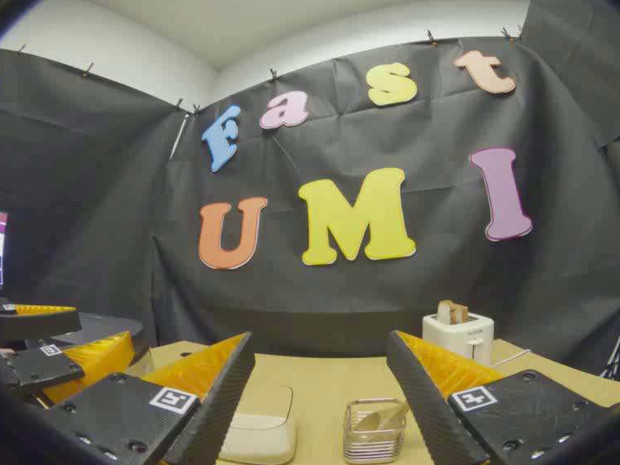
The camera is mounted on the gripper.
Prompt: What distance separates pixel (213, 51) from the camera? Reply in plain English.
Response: Close to 77.1 in.

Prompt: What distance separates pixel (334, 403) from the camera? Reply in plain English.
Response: Close to 18.0 in.

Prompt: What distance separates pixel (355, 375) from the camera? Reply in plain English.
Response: Close to 24.2 in.

